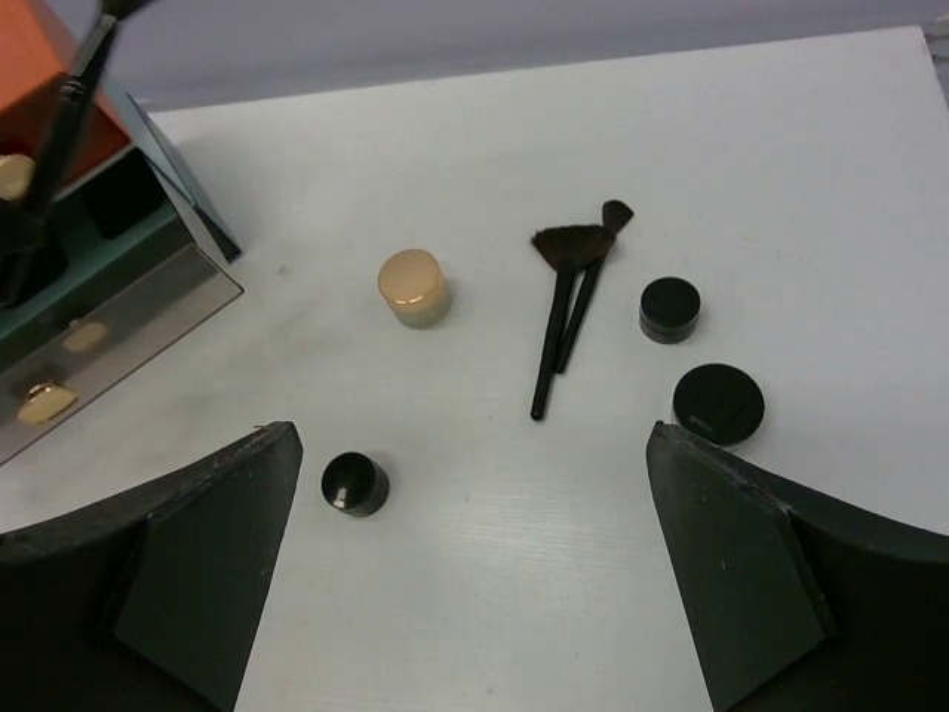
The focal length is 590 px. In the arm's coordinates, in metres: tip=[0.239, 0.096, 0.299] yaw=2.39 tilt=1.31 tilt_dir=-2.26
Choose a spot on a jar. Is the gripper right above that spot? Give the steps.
Jar: at (412, 282)
Where the gripper would land: (564, 563)
Gap right in the image ~ -0.109 m
Gap up in the image ~ 0.222 m
Image right, in the arm's axes = (cos(yaw), sin(yaw)) = (cos(2.39), sin(2.39)) = (-0.731, 0.683)
Image up, in the arm's axes = (-sin(yaw), cos(yaw)) = (-0.683, -0.731)
Move = gap right * image right + gap up * image up = -0.109 * (-0.731, 0.683) + 0.222 * (-0.683, -0.731) = (-0.072, -0.237) m
New position = tip + move = (0.239, 0.096) + (-0.072, -0.237) = (0.167, -0.141) m
Length of the move = sqrt((-0.072)**2 + (-0.237)**2) = 0.248 m
Lined up (within 0.02 m)? 0.248 >= 0.02, so no
